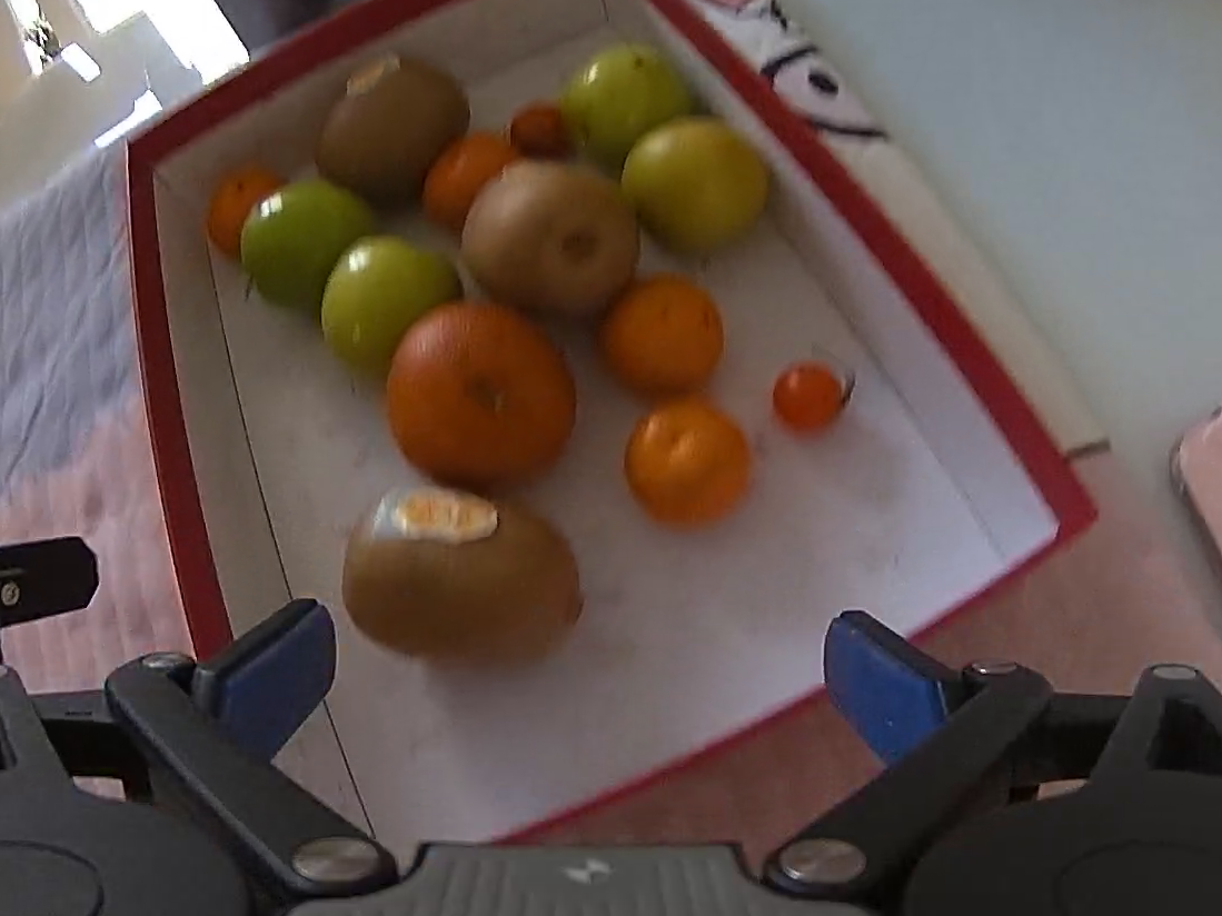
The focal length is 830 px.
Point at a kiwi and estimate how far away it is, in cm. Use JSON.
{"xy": [447, 575], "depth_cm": 21.0}
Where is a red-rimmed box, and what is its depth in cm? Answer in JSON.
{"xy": [942, 485], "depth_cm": 24.0}
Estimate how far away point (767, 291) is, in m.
0.280
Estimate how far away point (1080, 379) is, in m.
0.266
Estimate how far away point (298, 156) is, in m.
0.343
